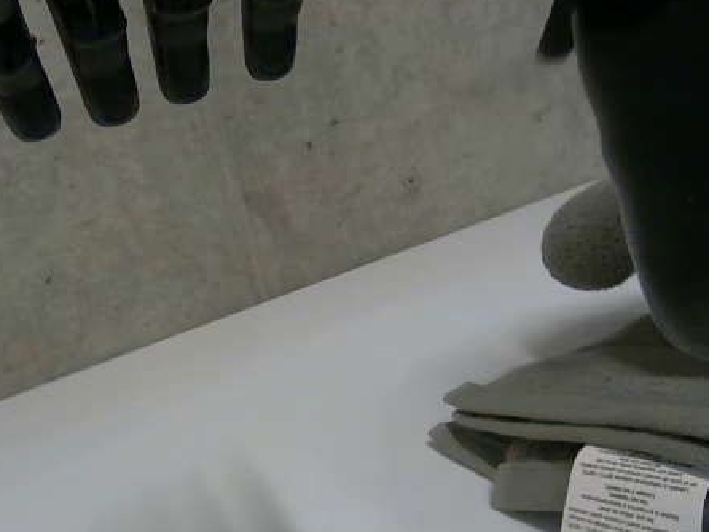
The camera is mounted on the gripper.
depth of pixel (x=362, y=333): 19.9 inches
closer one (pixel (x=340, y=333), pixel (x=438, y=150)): Pixel (x=340, y=333)
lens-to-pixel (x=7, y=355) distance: 23.5 inches
